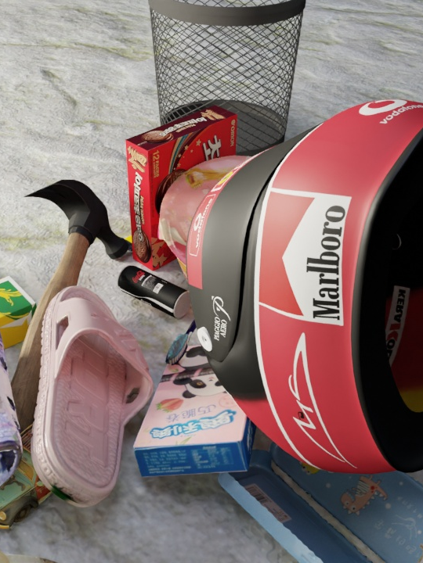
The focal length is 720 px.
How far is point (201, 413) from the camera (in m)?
0.594
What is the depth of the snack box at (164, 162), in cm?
82.5
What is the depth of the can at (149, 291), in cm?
76.8
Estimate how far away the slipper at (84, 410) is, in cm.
60.7
